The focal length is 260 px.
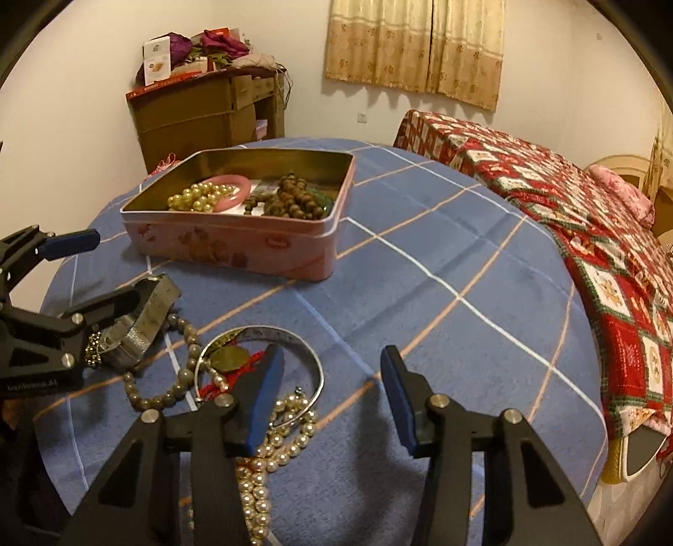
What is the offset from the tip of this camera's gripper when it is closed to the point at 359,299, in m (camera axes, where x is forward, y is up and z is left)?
(0.042, 0.028, -0.020)

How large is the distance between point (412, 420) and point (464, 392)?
7.8cm

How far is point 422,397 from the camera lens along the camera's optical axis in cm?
7.6

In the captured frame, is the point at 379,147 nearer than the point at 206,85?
Yes

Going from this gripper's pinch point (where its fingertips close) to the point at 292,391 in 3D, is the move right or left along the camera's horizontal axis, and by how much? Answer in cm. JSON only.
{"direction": "left", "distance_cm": 2.0}

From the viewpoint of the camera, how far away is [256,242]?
0.544ft

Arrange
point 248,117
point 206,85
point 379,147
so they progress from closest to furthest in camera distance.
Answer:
point 379,147 → point 206,85 → point 248,117

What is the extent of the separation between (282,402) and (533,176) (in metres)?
0.673

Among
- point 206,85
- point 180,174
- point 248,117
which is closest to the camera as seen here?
point 180,174

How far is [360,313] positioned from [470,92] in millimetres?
2421

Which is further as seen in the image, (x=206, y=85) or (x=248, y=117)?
(x=248, y=117)

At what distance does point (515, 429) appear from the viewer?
0.053 m

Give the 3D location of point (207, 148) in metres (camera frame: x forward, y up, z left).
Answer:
(1.029, 0.672, 0.592)

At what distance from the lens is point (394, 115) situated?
1.831 meters

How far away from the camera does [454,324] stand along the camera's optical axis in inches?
6.17

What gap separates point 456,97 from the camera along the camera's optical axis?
1.525 metres

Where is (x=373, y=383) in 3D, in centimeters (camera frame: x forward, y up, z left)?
(13.0, -5.2, -2.4)

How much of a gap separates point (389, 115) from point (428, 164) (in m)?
2.003

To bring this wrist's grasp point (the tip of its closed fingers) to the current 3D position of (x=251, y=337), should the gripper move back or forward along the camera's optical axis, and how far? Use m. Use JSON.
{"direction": "forward", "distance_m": 0.019}

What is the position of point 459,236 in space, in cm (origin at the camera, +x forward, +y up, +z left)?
(22.7, 4.9, -12.8)

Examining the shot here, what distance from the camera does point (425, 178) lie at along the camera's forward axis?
0.315 meters

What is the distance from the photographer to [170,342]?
5.55 inches

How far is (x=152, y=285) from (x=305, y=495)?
0.148m

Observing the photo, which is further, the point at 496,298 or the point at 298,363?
the point at 496,298

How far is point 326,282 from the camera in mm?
182

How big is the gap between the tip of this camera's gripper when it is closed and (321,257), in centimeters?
6.8

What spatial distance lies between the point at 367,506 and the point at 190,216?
0.668ft
